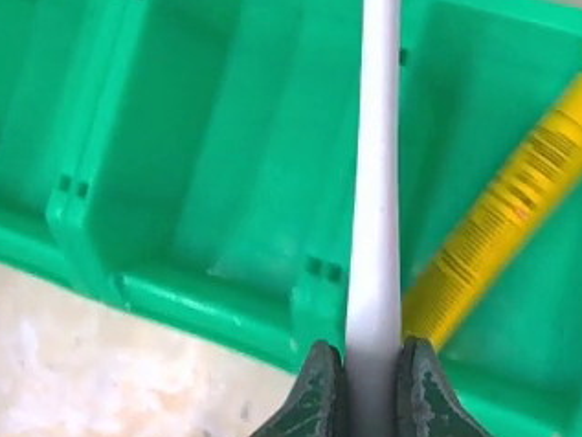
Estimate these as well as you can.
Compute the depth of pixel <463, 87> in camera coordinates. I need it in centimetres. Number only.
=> 37.0
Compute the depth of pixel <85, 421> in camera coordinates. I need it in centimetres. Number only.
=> 44.4
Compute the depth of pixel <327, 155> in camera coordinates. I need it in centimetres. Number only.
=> 40.1
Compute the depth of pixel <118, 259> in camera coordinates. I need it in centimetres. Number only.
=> 38.3
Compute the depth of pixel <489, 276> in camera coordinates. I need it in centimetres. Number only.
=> 33.7
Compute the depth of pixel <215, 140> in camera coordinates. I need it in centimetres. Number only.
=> 42.0
